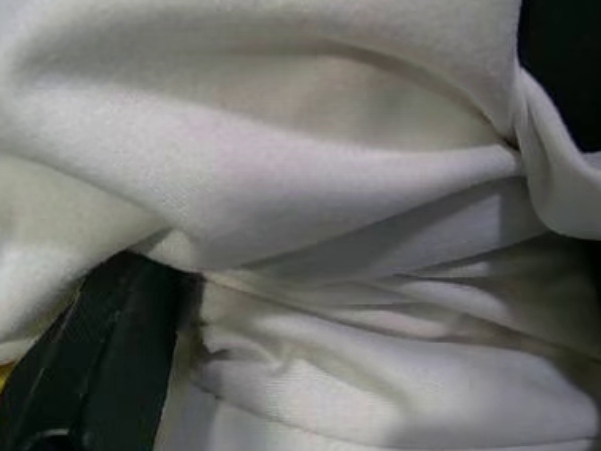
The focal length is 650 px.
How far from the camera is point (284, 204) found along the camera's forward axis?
0.224ft

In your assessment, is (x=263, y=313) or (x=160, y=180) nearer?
(x=160, y=180)

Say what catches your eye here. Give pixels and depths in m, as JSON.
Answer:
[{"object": "white garment", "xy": [174, 53], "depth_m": 0.064}]

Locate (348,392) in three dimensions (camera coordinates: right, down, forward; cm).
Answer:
(0.7, 2.3, 9.5)

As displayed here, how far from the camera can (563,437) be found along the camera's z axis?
0.094 metres

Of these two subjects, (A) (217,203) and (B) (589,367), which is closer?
(A) (217,203)

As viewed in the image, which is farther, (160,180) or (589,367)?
(589,367)

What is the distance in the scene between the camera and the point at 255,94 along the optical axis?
6.8 cm

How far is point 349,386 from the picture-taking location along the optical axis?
95mm

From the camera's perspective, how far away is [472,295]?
0.298ft

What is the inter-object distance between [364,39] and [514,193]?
0.107ft

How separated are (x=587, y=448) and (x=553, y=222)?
38 millimetres

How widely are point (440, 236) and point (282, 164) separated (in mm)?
27

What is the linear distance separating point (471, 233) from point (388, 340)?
0.020m

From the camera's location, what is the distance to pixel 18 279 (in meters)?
0.080

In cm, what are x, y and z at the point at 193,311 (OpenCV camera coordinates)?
(-1.5, 1.2, 9.5)

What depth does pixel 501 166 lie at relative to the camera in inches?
2.96

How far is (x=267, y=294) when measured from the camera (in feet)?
0.303
